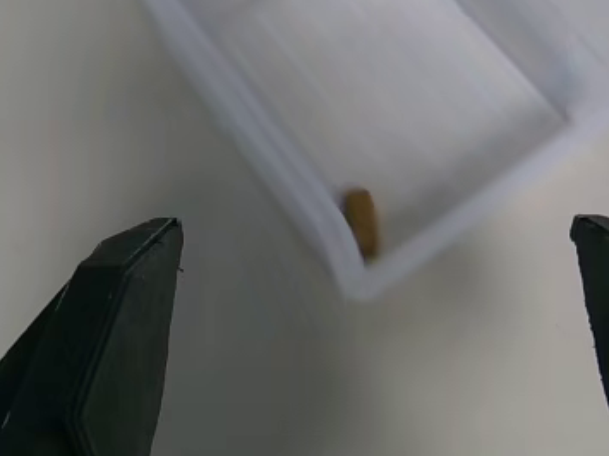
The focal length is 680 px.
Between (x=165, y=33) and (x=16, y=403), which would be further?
(x=165, y=33)

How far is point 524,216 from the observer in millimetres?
190

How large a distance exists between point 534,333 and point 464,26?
0.323 ft

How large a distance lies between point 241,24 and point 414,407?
0.122 m

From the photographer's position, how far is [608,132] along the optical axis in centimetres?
20.0

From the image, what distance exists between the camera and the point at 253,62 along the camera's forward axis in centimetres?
20.1

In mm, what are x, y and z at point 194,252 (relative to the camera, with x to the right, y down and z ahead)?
(-29, 7, 183)

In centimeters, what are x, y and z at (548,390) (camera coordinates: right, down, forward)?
(6.3, 4.2, 17.4)

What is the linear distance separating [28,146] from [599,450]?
17.3cm

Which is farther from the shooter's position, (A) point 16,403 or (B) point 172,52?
(B) point 172,52

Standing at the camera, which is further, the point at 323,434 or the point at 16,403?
the point at 323,434

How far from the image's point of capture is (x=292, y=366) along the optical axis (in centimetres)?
17.4

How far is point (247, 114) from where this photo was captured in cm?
19.3

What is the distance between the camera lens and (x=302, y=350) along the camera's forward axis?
17.6 centimetres

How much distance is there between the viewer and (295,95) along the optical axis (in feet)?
0.651

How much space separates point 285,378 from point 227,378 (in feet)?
0.048

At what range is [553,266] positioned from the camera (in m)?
0.185

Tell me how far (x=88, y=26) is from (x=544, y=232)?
0.488 ft

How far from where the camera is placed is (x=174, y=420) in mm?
168

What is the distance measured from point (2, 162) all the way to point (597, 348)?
0.158m

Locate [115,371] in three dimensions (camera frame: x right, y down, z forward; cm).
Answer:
(-2.5, 1.9, 9.2)
